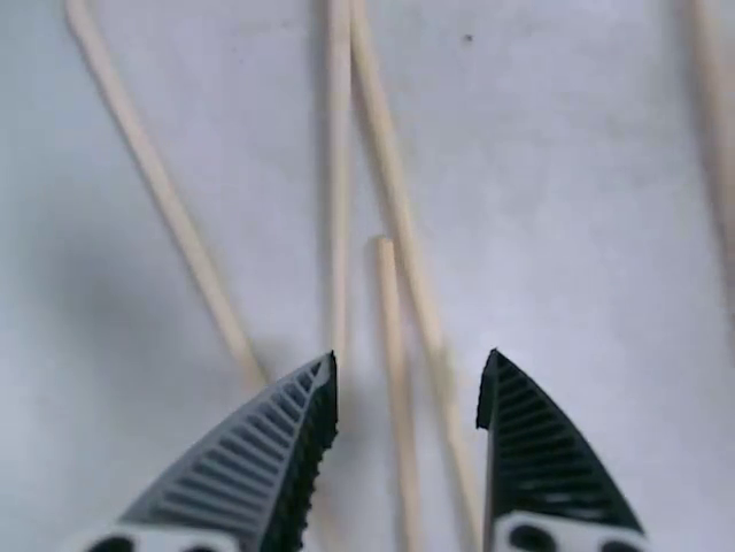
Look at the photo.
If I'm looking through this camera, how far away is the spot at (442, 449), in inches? 6.2 inches
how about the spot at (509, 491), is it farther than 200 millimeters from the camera no
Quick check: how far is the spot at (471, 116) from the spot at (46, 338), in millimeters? 143 millimeters
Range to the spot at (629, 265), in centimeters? 13.6 centimeters
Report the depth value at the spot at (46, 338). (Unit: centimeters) 16.2 centimeters
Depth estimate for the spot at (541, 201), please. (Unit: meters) 0.135 meters
